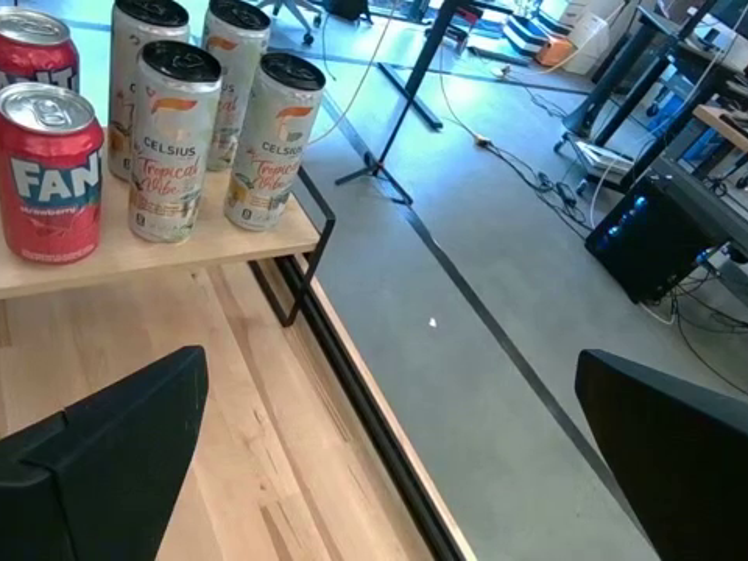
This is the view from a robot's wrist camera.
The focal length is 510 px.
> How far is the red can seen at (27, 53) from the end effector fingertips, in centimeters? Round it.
40 centimeters.
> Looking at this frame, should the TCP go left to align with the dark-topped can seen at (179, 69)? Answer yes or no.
Yes.
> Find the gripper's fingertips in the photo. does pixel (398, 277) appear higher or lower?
Higher.
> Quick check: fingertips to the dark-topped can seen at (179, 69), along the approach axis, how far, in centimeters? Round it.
27 centimeters.
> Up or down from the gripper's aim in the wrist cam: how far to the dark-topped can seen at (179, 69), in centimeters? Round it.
Up by 7 centimeters.
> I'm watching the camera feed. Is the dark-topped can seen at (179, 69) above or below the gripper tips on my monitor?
Above.
